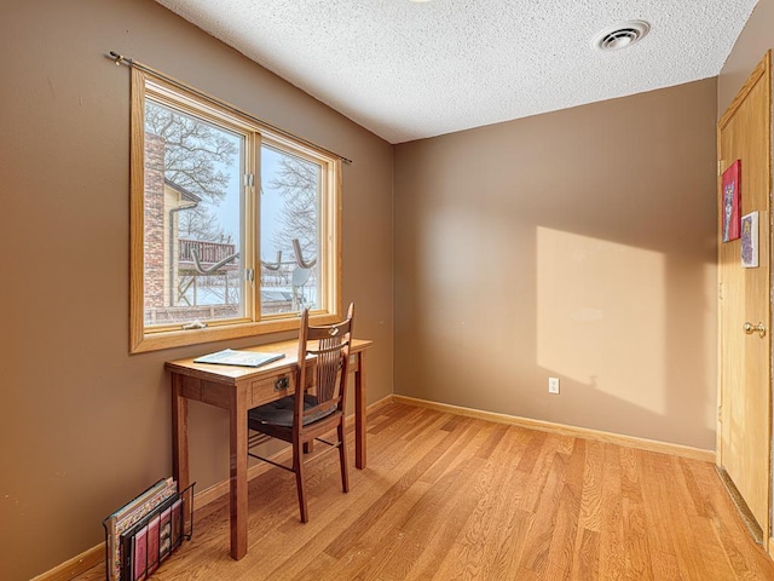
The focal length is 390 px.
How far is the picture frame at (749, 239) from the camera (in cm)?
193.6
